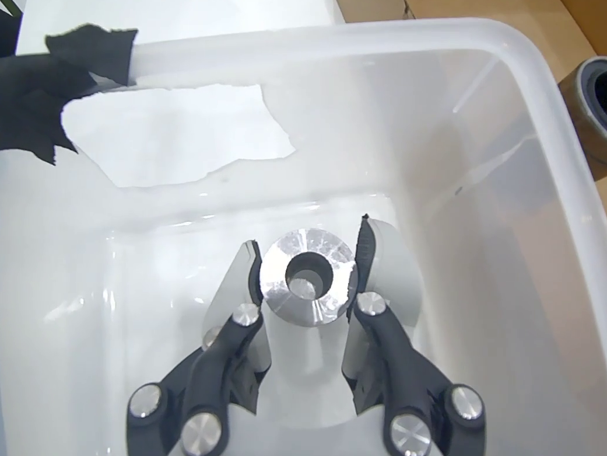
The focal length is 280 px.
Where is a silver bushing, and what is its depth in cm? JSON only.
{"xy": [305, 311], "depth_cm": 10.2}
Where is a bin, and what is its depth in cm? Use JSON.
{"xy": [568, 139], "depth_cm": 7.1}
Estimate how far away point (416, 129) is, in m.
0.115
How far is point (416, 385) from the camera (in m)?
0.066
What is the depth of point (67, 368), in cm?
12.8
